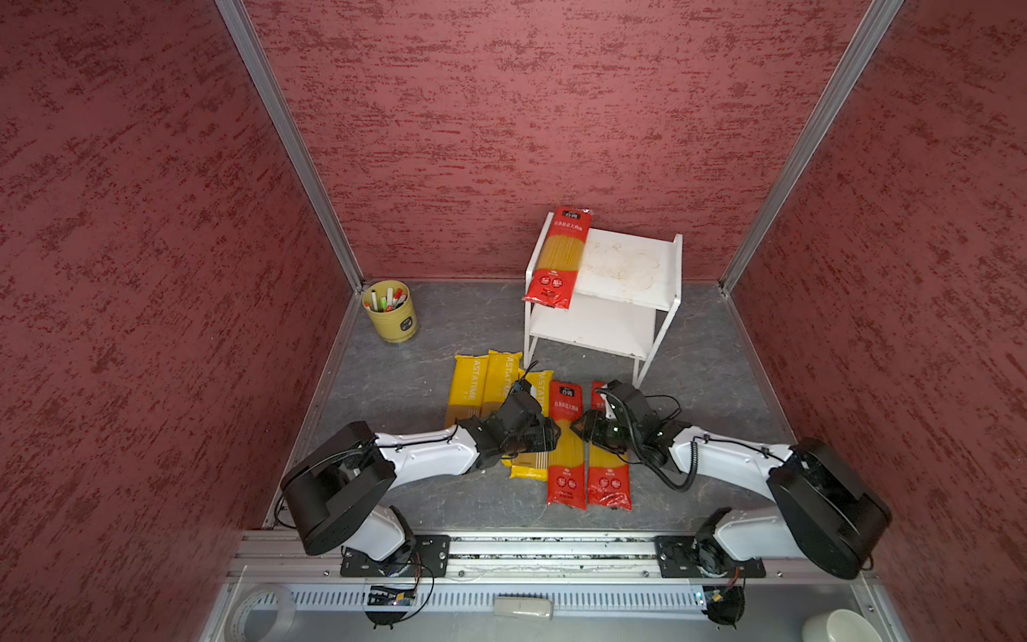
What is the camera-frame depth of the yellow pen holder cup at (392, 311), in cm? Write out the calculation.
Actual span ≈ 12.1 cm
Edge pixels: (371, 321), (412, 301)
Span in the image = √((412 − 371)² + (321 − 301)²) = 46 px
Focal length ≈ 390 px
Depth = focal length × actual span ÷ span in the image = 390 × 12.1 ÷ 46 = 102.6 cm
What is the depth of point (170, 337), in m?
0.61
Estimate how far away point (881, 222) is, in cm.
73.5
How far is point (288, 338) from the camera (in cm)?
91.5
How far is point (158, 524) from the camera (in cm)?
59.2
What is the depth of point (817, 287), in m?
0.90
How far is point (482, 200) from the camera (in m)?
1.04
